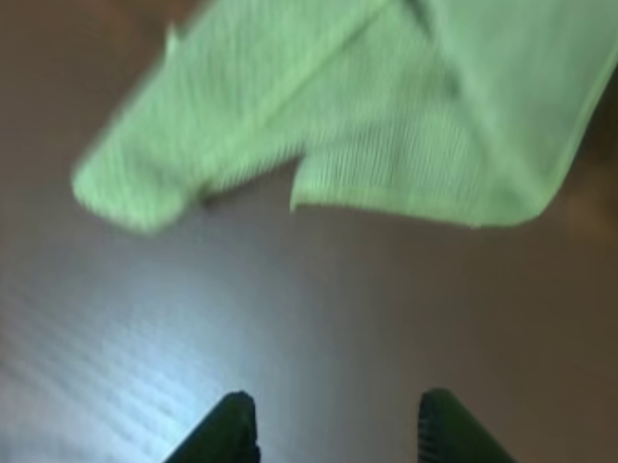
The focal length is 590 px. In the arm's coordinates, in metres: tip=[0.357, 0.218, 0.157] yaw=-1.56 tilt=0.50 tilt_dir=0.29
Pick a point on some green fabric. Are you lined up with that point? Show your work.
Green fabric: pixel (398, 51)
Going straight down, the gripper lands at: (388, 318)
Offset right in the image ≈ 0.004 m
Offset up in the image ≈ 0.117 m
Image right, in the arm's axes = (cos(yaw), sin(yaw)) = (cos(-1.56), sin(-1.56)) = (0.011, -1.000)
Image up, in the arm's axes = (-sin(yaw), cos(yaw)) = (1.000, 0.011)
Move = offset right * image right + offset up * image up = 0.004 * (0.011, -1.000) + 0.117 * (1.000, 0.011) = (0.117, -0.003) m
Goal = tip + move = (0.357, 0.218) + (0.117, -0.003) = (0.474, 0.215) m
Length of the move = sqrt(0.117^2 + (-0.003)^2) = 0.117 m
Lined up (within 0.02 m)? 0.117 >= 0.02, so no
